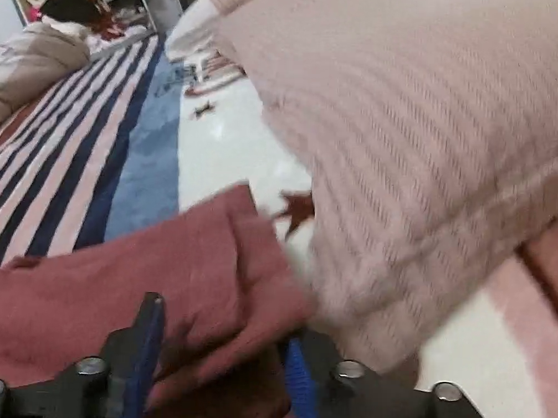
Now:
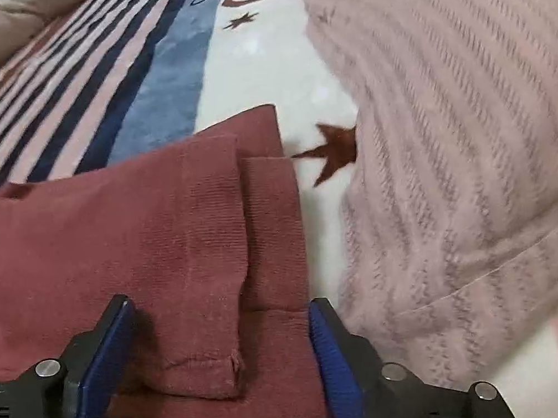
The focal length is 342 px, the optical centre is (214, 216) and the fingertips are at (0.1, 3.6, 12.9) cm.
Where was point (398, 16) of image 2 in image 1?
[336, 98]
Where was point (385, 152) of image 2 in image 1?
[336, 203]
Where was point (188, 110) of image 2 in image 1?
[171, 191]
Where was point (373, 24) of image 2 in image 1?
[317, 106]
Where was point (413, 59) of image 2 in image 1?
[349, 131]
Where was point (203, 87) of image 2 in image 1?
[180, 170]
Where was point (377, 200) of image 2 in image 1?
[334, 236]
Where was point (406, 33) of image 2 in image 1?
[343, 111]
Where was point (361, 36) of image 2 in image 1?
[308, 118]
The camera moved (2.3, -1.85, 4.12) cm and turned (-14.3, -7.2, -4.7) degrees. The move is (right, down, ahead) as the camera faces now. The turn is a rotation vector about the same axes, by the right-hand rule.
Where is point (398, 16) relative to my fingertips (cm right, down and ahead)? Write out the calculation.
Match in image 1: (336, 98)
Lens distortion: too large to triangulate
Depth by eye ≈ 12.1 cm
Right of the camera ≈ 8.5 cm
Down from the camera ≈ -9.3 cm
Offset = (right, down, depth) − fingertips = (8.5, -9.3, 12.1) − (0.1, 3.6, 12.9) = (8.4, -12.9, -0.8) cm
Is that point where the fingertips would close? no
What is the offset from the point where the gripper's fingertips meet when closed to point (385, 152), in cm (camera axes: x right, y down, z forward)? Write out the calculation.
Match in image 1: (336, 203)
Lens distortion: too large to triangulate
Depth by eye ≈ 11.7 cm
Right of the camera ≈ 6.5 cm
Down from the camera ≈ -2.5 cm
Offset = (right, down, depth) − fingertips = (6.5, -2.5, 11.7) − (0.1, 3.6, 12.9) = (6.4, -6.1, -1.2) cm
Is that point where the fingertips would close? no
